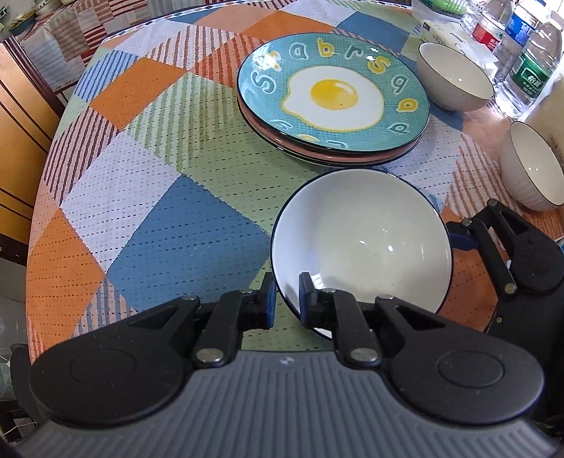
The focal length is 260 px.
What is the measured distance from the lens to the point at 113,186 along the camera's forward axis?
0.231m

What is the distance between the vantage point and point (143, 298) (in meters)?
0.190

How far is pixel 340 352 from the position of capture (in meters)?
0.062

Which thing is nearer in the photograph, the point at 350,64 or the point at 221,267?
the point at 221,267

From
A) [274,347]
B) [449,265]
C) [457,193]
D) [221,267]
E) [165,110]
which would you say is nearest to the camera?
[449,265]

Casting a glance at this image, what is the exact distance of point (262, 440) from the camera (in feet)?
0.116

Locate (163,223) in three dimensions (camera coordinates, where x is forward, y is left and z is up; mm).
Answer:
(218, 109, -5)

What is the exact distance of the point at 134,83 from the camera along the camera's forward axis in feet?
0.974

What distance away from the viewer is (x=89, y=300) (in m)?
0.184

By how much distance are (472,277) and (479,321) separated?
0.045 m

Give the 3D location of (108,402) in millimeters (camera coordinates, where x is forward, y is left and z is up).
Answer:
(36, 38, -40)

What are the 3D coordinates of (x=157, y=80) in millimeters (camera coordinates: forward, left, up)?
(297, 178, 190)

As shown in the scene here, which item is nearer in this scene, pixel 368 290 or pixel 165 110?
pixel 368 290

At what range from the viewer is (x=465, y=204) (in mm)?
232

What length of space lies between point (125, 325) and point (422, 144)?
1.003 feet

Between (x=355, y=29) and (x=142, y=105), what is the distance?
1.217ft

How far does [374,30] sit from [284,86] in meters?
0.281

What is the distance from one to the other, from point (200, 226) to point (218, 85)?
185mm

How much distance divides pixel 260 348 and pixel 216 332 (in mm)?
126

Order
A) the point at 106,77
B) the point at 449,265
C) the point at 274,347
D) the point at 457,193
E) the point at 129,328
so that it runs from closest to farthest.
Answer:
the point at 129,328, the point at 449,265, the point at 274,347, the point at 457,193, the point at 106,77

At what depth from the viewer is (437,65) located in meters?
0.275

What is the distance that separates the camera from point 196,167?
0.241 m

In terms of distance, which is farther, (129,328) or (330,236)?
(330,236)
